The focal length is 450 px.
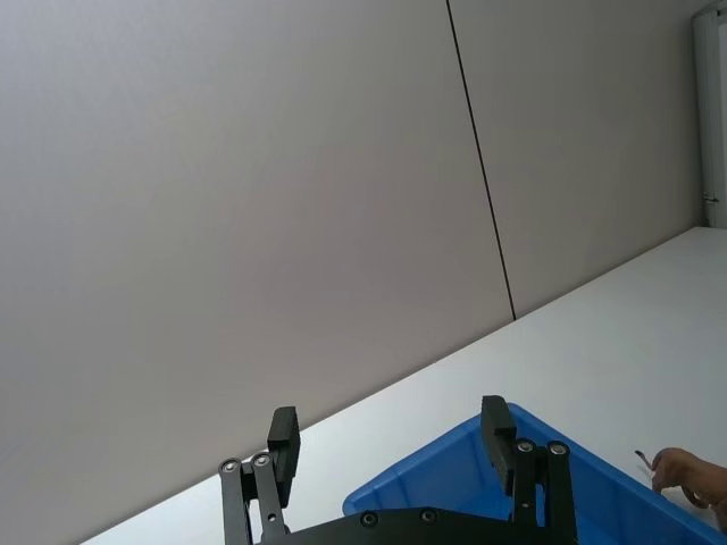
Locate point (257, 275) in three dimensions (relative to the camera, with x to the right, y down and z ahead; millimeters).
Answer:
(-129, 11, 535)

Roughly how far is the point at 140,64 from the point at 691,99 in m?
0.849

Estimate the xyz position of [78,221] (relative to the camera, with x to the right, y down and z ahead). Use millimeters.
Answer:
(-293, -45, 455)

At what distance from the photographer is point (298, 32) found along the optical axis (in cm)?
50.8

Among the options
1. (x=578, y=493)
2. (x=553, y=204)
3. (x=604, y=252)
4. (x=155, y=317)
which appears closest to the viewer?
(x=578, y=493)

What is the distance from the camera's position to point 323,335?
580mm

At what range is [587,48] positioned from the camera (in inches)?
25.98

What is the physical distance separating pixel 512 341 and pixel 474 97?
345 mm

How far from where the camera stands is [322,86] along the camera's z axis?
0.527 m

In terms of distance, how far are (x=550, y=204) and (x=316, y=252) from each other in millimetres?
378

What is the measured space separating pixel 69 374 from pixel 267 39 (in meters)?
0.423

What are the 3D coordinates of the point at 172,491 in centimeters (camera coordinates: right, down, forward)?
(-23.3, 27.2, 53.5)

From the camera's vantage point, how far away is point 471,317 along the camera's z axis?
66.9 centimetres

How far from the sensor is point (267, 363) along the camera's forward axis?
1.830 ft

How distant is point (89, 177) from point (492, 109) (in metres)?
0.504

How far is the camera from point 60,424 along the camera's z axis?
47.8cm

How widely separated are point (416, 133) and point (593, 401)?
381mm

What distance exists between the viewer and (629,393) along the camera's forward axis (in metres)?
0.478

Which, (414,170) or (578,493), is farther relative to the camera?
(414,170)

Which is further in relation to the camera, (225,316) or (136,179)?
(225,316)

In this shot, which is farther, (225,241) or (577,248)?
(577,248)

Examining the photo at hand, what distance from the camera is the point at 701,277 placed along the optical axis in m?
0.652

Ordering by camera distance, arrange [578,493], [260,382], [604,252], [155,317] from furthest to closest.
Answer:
1. [604,252]
2. [260,382]
3. [155,317]
4. [578,493]
